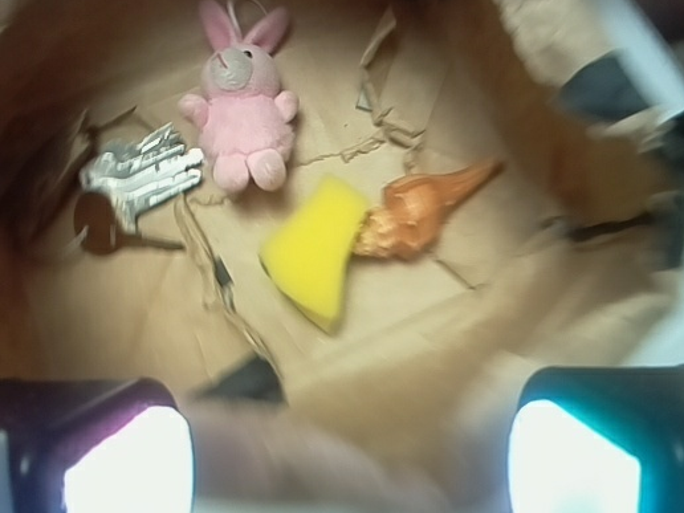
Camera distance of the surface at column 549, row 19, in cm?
About 12.6 centimeters.
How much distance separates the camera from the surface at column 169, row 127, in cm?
About 20.8 centimeters.
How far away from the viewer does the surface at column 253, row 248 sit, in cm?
About 20.8 centimeters.
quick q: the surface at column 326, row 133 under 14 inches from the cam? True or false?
True.
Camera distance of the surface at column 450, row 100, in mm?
About 219 millimeters.
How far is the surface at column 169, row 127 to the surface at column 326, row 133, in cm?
About 7.7 centimeters.
